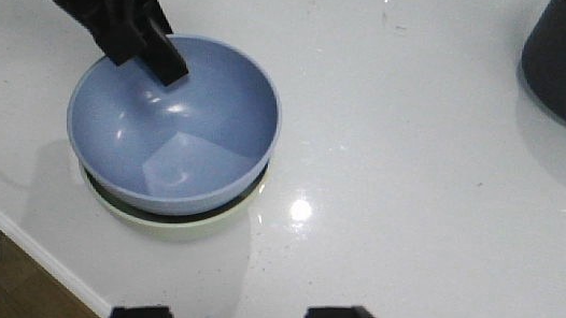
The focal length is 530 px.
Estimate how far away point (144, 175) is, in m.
0.39
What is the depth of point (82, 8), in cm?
29.6
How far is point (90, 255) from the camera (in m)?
0.38
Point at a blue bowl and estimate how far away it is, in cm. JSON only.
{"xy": [177, 149], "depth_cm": 40.5}
